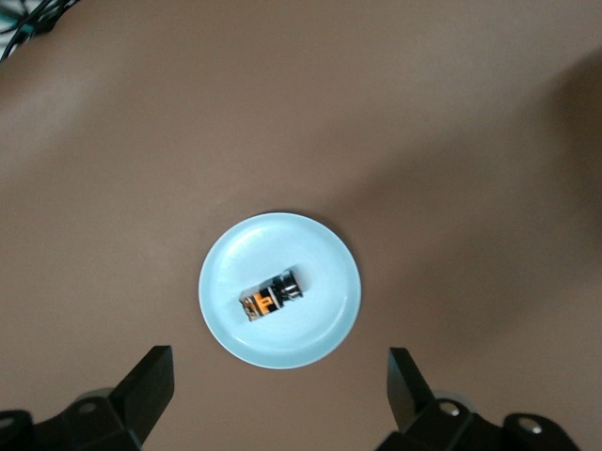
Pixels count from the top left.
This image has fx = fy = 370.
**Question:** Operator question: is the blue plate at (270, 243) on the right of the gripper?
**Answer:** no

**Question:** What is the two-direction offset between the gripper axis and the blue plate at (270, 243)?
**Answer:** left by 1.1in; up by 0.9in

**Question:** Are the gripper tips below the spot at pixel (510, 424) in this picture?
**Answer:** no

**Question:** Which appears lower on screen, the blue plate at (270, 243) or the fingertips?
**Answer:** the fingertips

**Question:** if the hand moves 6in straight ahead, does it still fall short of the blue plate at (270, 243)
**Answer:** yes

